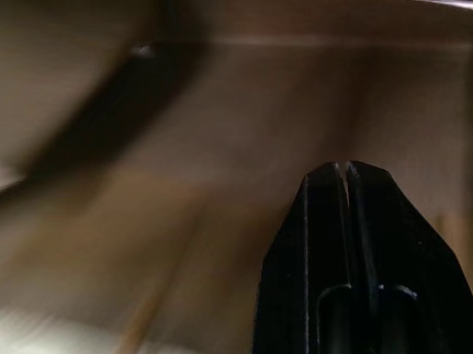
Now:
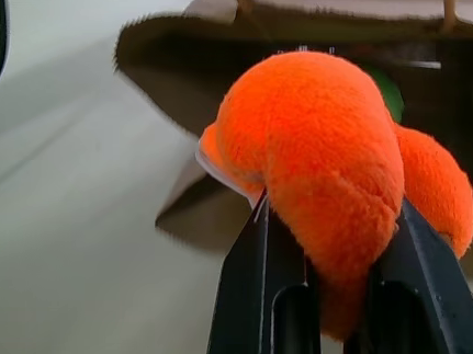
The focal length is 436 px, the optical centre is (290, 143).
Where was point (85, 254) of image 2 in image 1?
out of view
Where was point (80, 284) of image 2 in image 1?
out of view
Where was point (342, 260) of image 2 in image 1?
moved
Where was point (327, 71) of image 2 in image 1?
moved
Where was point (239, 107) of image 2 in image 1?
moved
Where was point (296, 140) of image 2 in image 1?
moved
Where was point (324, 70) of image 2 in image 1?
moved
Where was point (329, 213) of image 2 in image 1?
moved
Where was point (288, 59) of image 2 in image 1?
moved
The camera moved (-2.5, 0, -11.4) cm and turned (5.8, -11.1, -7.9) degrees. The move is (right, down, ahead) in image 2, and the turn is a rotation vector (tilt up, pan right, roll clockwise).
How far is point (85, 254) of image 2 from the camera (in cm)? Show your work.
Same point in image 1: out of view, so can't triangulate
Depth by eye ≈ 23.5 cm
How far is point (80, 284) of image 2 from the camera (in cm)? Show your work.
Same point in image 1: out of view, so can't triangulate
Depth by eye ≈ 22.3 cm
